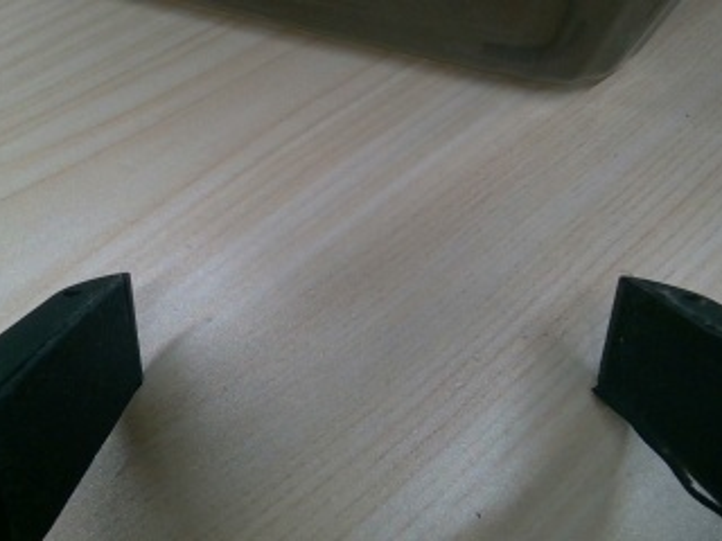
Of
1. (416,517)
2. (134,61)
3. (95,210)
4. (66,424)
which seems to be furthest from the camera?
(134,61)

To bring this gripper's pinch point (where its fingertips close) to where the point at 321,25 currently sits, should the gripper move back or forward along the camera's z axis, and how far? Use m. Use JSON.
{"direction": "forward", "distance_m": 0.030}

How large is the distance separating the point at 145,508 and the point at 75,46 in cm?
12.9

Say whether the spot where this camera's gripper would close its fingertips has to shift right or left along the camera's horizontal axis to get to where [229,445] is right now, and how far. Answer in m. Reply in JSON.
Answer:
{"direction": "left", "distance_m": 0.026}

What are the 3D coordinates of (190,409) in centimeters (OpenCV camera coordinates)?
(-3.4, 2.7, 9.4)

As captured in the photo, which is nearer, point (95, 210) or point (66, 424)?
point (66, 424)

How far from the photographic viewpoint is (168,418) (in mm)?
93

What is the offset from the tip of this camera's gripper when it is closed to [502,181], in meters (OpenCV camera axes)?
(0.033, -0.029, 0.008)

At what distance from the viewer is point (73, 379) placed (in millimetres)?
65

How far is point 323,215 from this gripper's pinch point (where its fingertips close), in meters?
0.023

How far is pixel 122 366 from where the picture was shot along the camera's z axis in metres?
0.078

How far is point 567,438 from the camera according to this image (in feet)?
0.315

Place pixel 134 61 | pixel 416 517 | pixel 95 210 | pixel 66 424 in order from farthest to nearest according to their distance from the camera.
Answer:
1. pixel 134 61
2. pixel 95 210
3. pixel 416 517
4. pixel 66 424

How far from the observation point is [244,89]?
0.132 m

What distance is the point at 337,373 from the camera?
9.9 cm

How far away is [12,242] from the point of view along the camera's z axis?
10.8cm

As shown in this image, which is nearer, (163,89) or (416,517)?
(416,517)

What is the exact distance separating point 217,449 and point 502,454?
2.12 inches

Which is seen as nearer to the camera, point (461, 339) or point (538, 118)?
point (461, 339)

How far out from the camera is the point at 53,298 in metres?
0.071

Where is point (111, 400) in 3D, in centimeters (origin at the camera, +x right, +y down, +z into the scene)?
(-4.0, 2.1, 7.5)

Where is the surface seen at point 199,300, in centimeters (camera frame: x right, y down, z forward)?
(-3.5, 0.7, 10.4)

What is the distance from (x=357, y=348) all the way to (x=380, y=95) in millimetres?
71

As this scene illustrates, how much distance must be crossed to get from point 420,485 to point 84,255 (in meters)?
0.087

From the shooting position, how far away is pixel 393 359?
0.101 m

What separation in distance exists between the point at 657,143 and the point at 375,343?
9.1 cm

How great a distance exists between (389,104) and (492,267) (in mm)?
53
